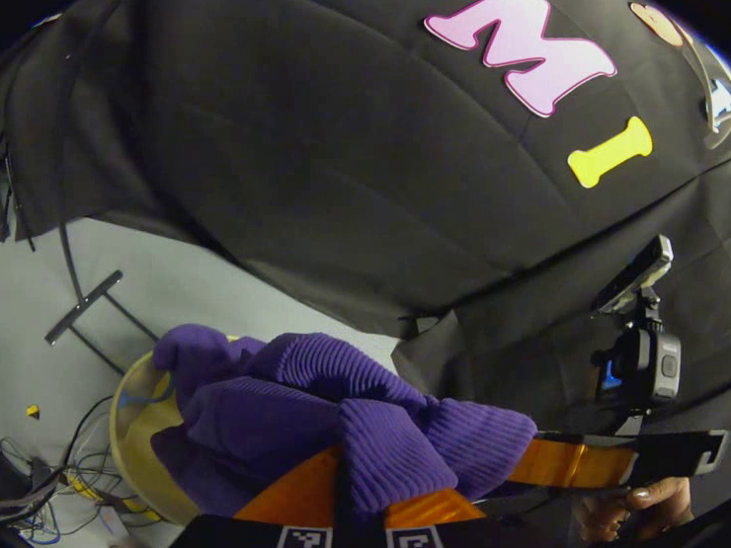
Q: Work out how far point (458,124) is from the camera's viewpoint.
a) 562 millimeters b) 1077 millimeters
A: a
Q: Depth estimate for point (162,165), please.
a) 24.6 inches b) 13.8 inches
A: a
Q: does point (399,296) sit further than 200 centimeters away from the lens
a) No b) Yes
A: a
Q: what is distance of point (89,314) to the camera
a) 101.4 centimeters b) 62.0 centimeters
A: b
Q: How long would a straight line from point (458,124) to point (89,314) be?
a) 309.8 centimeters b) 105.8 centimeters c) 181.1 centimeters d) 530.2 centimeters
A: b
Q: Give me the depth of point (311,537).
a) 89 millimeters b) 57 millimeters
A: b
